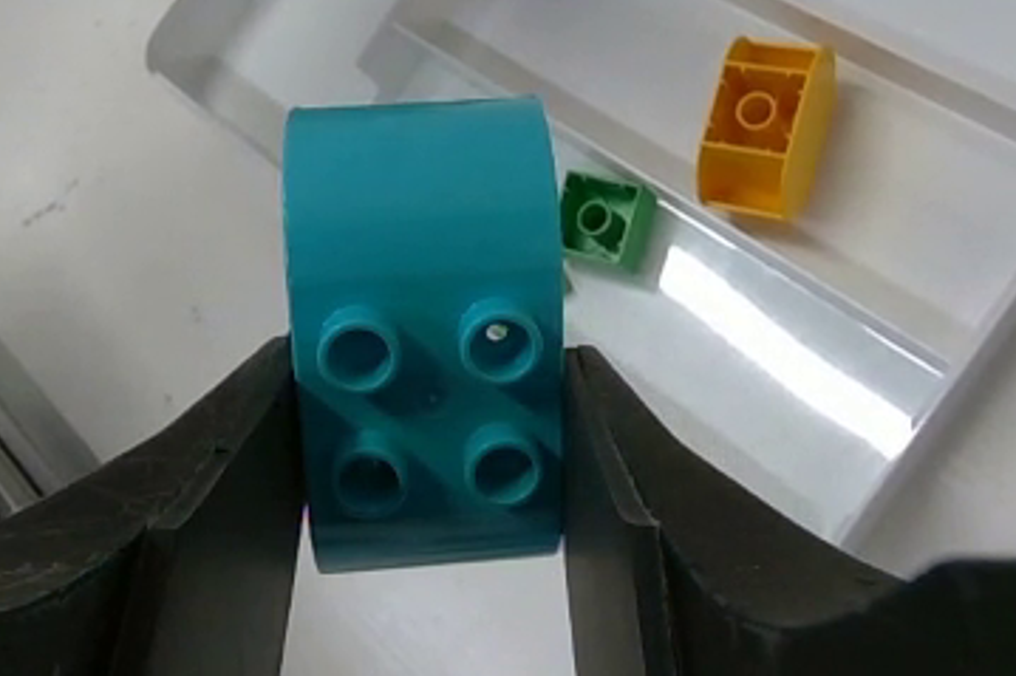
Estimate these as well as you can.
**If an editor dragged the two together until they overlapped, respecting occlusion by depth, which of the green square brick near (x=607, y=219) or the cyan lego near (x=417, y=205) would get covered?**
the green square brick

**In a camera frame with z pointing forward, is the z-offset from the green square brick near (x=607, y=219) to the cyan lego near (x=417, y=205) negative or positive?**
negative

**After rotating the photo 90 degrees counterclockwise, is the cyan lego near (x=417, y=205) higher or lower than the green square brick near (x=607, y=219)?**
lower

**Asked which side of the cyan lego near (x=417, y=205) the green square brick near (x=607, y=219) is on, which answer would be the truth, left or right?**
right

